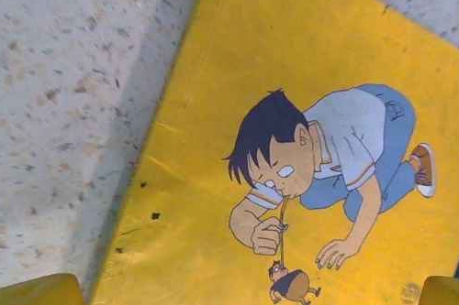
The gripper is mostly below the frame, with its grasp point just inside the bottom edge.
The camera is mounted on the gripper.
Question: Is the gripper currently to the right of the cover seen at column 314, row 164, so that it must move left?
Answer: no

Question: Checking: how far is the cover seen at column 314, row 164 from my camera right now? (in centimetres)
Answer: approx. 13.7 cm

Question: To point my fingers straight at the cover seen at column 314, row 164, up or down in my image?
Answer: up

